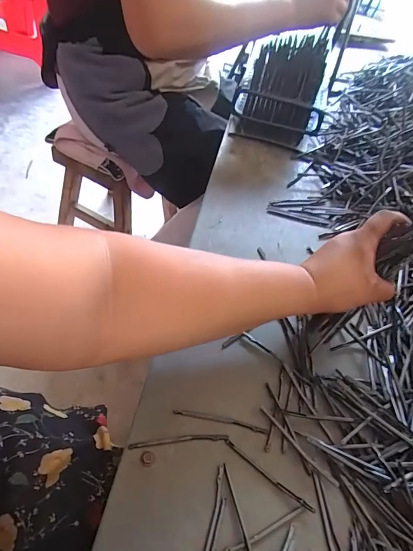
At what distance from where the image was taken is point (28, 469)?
29.9 centimetres

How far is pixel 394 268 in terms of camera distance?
1.324ft

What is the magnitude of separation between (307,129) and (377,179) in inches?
5.82

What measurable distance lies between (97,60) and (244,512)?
2.495 ft

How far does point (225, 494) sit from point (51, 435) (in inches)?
7.35

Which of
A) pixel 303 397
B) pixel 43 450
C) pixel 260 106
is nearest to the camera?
pixel 43 450

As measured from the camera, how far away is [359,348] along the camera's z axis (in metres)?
0.453

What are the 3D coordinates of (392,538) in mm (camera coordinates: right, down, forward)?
(166, 235, 308)

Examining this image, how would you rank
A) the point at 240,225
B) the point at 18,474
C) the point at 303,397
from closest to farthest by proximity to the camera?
the point at 18,474 → the point at 303,397 → the point at 240,225

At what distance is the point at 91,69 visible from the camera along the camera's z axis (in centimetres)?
71.0

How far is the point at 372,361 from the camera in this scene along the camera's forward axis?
0.432 meters

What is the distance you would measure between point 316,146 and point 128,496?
64.9 cm

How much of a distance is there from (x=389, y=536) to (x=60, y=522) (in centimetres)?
29.3

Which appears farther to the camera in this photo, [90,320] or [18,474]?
[18,474]

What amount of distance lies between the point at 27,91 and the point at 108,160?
98.1 cm

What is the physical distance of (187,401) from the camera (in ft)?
1.185

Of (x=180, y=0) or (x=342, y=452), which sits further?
(x=180, y=0)

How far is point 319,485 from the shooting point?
332 mm

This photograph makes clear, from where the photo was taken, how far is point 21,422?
33.8cm

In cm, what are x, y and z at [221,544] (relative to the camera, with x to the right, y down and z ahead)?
(1.3, 22.9, 28.2)

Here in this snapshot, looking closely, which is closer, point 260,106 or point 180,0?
point 180,0

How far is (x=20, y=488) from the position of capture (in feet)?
0.927

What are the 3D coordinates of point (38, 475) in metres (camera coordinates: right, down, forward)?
(-0.152, 0.181, 0.297)
